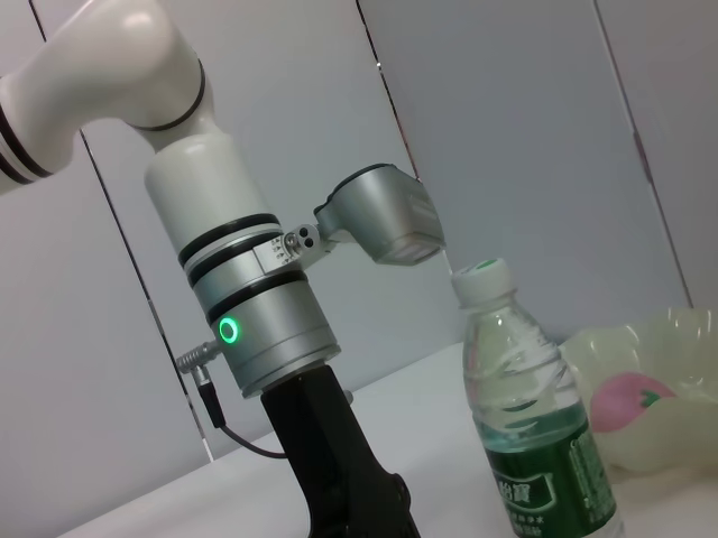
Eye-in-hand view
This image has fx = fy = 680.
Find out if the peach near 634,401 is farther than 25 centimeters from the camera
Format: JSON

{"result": true}

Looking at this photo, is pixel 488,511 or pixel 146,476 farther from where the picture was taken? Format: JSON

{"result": "pixel 146,476"}

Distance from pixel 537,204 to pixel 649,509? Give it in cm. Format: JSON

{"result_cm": 41.0}

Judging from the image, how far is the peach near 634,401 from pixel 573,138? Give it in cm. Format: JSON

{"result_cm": 30.6}

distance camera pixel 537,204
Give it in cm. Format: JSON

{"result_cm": 76.2}

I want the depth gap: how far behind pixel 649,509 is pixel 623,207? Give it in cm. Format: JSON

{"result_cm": 23.8}

